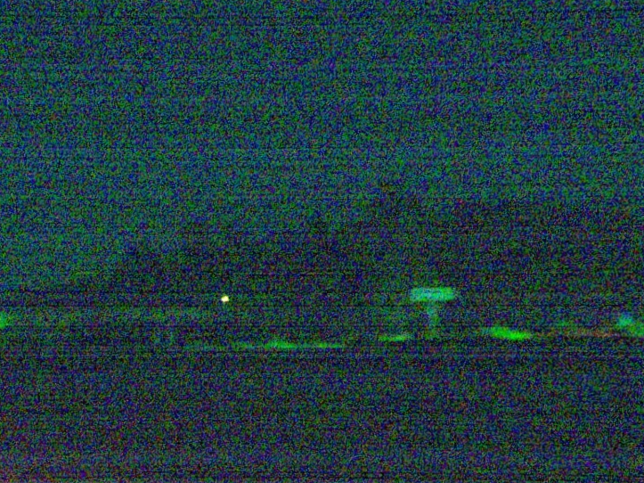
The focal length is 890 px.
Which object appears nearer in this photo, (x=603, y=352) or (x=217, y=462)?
(x=217, y=462)

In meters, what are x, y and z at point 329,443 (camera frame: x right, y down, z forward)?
(0.09, 2.84, 12.75)

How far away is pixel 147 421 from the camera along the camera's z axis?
17.3 metres

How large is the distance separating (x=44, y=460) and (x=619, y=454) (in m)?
7.22

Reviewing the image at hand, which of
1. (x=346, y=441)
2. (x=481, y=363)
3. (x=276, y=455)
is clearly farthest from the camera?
(x=481, y=363)

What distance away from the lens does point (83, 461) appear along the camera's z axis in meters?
11.0

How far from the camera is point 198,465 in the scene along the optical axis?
1048cm

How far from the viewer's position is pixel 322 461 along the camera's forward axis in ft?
34.8

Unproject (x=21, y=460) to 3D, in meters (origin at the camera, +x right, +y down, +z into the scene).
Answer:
(-3.94, 2.78, 11.13)

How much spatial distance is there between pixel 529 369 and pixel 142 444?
2431 centimetres

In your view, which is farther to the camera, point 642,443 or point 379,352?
point 379,352

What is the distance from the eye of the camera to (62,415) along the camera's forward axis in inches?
755

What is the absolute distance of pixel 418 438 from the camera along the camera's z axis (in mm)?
12814

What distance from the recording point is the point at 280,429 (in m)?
14.8

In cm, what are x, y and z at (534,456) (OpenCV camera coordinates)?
(252, 250, 1077)

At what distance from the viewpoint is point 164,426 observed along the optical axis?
1593 centimetres

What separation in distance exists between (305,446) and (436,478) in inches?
129

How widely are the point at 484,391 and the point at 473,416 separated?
8393 mm

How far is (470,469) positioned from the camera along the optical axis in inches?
393

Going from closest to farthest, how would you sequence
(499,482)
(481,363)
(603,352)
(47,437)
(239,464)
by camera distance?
(499,482), (239,464), (47,437), (603,352), (481,363)

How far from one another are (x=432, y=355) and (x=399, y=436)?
29.9 meters

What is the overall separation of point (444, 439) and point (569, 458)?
2388 mm

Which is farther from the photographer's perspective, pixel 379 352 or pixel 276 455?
pixel 379 352
